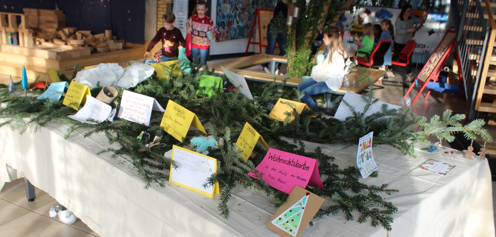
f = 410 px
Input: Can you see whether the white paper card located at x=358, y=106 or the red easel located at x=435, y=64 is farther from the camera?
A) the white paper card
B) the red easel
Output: B
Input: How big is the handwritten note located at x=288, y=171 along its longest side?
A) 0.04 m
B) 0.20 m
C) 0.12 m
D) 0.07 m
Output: B
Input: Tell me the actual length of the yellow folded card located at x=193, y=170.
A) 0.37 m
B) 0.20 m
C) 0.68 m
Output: B
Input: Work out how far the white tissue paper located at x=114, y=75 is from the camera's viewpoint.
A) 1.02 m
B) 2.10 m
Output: B
